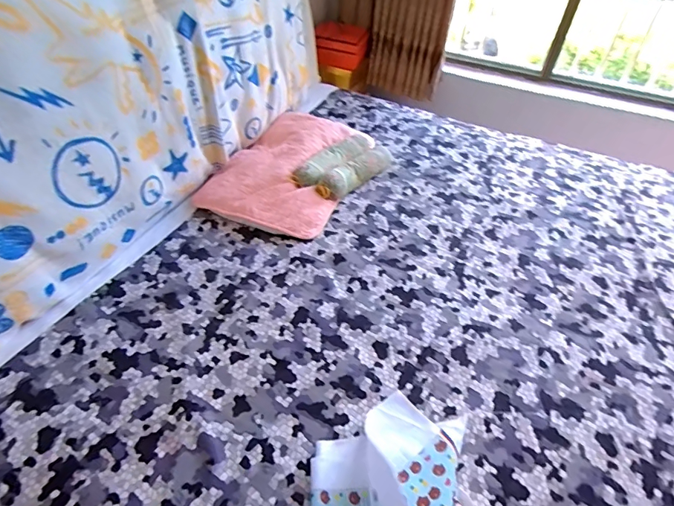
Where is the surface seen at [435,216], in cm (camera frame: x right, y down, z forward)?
(31.6, -11.8, 136.7)

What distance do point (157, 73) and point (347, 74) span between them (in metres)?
1.379

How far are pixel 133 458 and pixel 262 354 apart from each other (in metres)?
0.307

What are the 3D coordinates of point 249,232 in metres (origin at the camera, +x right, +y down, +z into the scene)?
(-0.257, -0.060, 1.243)

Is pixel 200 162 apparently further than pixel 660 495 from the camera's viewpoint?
Yes

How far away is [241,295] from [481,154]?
1.144 metres

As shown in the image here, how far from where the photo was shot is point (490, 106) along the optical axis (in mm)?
2438

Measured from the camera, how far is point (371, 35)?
7.573 feet

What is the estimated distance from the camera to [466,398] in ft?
2.958

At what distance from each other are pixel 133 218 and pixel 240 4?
74.0 centimetres

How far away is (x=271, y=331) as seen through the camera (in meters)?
0.995

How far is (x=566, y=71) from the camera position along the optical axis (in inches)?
96.34

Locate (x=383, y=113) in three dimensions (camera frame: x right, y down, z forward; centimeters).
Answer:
(21.1, -62.7, 191.0)

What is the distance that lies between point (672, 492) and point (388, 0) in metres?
2.281

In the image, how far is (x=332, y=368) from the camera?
933 mm

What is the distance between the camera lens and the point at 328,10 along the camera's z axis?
8.176 ft

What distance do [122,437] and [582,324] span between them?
107.6 centimetres

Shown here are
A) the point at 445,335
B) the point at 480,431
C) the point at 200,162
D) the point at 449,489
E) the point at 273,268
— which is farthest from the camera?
the point at 200,162

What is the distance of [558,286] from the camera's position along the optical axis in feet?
3.860

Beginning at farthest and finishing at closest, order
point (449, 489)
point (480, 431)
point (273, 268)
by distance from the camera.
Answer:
point (273, 268) > point (480, 431) > point (449, 489)

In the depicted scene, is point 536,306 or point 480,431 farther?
point 536,306

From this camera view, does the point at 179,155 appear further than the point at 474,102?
No

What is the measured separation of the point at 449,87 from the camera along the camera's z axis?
2.378 m
